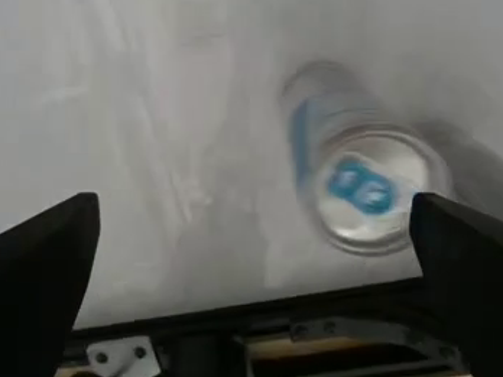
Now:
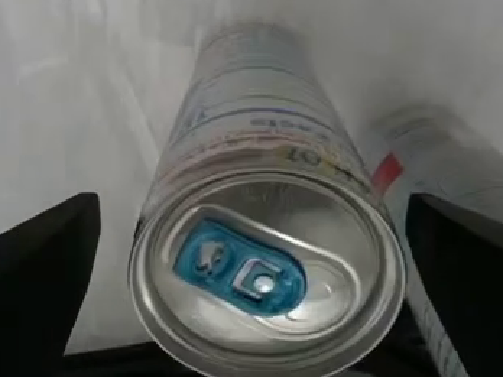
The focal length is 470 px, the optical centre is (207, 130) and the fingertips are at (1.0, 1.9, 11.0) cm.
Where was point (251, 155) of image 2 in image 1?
[368, 125]
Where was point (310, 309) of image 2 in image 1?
[396, 213]
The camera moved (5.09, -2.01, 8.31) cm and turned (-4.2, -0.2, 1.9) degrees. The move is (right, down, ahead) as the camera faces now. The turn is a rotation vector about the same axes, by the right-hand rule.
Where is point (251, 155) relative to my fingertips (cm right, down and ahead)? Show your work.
Same point in image 1: (368, 125)
Lens distortion: small
Corrected for the turn = (368, 125) rotated by (4.2, 0.2, -1.9) degrees = (370, 85)
Disparity in x = 370 − 251 = 119 px
Pixels from centre = 370 − 207 = 163 px
Depth = (focal length × move right − pixels from centre × move ahead) / disparity = (470 × 5.09 − 163 × 8.31) / 119 = (2392.3 − 1354.53) / 119 = 1037.77 / 119 = 8.7 cm
Right of the camera = (x − centre x) × depth / focal length = (251 − 207) × 8.7 / 470 = 0.8 cm
Down from the camera = (y − centre y) × depth / focal length = (155 − 130) × 8.7 / 470 = 0.5 cm
Offset = (right, down, depth) − fingertips = (0.8, 0.5, 8.7) − (1.0, 1.9, 11.0) = (-0.2, -1.4, -2.3) cm
Between the fingers? no
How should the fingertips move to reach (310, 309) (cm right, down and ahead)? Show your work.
Same point in image 1: (396, 213)
Lens distortion: small
Corrected for the turn = (396, 213) rotated by (4.2, 0.2, -1.9) degrees = (398, 172)
Disparity in y = 172 − 309 = -137 px
Pixels from centre = 172 − 130 = 42 px
Depth = (focal length × move down − pixels from centre × move ahead) / disparity = (470 × (-2.01) − 42 × 8.31) / (-137) = (-944.7 − 349.02) / (-137) = -1293.72 / (-137) = 9.4 cm
Right of the camera = (x − centre x) × depth / focal length = (310 − 207) × 9.4 / 470 = 2.1 cm
Down from the camera = (y − centre y) × depth / focal length = (309 − 130) × 9.4 / 470 = 3.6 cm
Offset = (right, down, depth) − fingertips = (2.1, 3.6, 9.4) − (1.0, 1.9, 11.0) = (1.1, 1.7, -1.6) cm
Between the fingers? maybe
